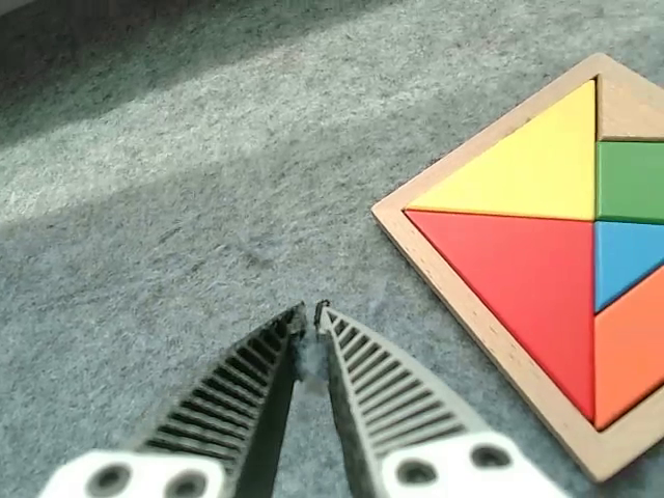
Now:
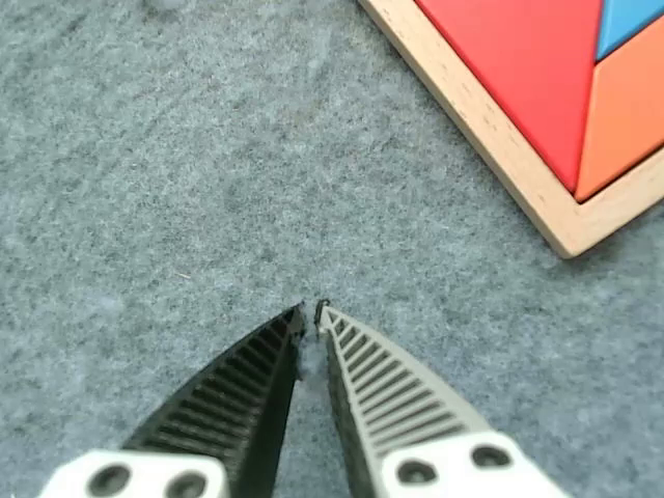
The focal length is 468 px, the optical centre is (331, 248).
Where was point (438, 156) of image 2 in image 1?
[474, 381]
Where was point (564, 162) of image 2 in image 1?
[581, 394]
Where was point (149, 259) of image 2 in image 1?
hidden
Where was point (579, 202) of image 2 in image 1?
[599, 431]
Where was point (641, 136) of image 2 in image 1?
[644, 374]
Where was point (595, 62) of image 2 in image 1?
[594, 314]
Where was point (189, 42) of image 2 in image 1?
[279, 284]
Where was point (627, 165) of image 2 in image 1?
[635, 399]
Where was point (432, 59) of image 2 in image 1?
[463, 305]
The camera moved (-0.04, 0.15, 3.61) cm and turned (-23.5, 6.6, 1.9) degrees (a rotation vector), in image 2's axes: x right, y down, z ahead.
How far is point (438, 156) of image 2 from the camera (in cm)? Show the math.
Match in image 1: (474, 381)
Lens distortion: small
Corrected for the turn = (474, 381) rotated by (23.5, -6.6, -1.9) degrees = (414, 181)
Parallax in y = 181 - 156 = 25 px
Pixels from centre = 181 - 248 = -67 px
Depth = (focal length * move down - pixels from centre * move ahead) / parallax = (468 * 0.15 - (-67) * 3.61) / 25 = (70.2 - (-241.87)) / 25 = 312.07 / 25 = 12.5 cm
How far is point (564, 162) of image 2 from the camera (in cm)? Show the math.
Match in image 1: (581, 394)
Lens distortion: small
Corrected for the turn = (581, 394) rotated by (23.5, -6.6, -1.9) degrees = (509, 188)
Parallax in x = 509 - 564 = -55 px
Pixels from centre = 509 - 331 = 178 px
Depth = (focal length * move right - pixels from centre * move ahead) / parallax = (468 * (-0.04) - 178 * 3.61) / (-55) = (-18.72 - 642.58) / (-55) = -661.3 / (-55) = 12.0 cm
